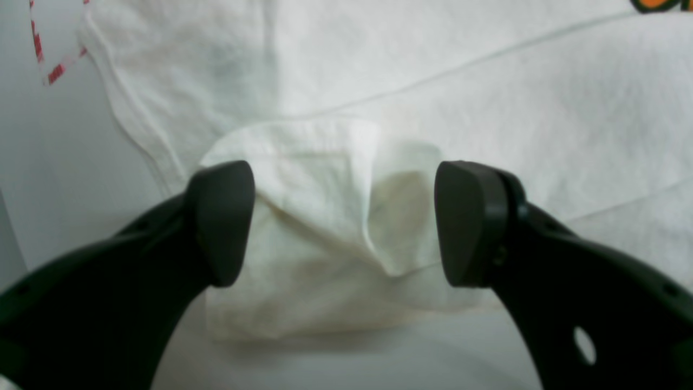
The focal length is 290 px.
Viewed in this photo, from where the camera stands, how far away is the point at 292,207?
150mm

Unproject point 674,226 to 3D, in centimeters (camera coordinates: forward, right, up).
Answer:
(10.4, 11.7, -1.0)

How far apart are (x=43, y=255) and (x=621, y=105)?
0.432 metres

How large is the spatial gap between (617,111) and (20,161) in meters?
0.421

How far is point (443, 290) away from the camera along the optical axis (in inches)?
5.43

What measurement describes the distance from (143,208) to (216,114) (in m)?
0.098

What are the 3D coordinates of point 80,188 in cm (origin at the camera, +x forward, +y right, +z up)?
(23.2, -21.7, 0.8)

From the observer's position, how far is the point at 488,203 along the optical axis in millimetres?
71

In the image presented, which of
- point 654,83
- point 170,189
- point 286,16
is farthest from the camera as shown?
point 170,189

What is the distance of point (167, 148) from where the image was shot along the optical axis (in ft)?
0.619

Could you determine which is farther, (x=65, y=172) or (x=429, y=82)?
(x=65, y=172)

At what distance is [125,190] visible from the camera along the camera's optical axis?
21.2cm

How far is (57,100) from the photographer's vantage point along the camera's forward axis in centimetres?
22.1

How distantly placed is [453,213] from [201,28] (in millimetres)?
168

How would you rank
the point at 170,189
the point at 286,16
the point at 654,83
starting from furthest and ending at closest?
the point at 170,189, the point at 286,16, the point at 654,83

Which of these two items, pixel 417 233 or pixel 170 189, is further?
pixel 170 189

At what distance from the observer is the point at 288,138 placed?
0.148m

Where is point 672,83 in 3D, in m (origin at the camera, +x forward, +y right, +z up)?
(0.098, 0.109, 0.039)

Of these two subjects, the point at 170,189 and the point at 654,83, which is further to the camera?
the point at 170,189

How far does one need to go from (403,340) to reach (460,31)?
0.478ft

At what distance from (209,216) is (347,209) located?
2.78 inches

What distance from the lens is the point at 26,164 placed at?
254mm

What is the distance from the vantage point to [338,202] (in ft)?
0.466
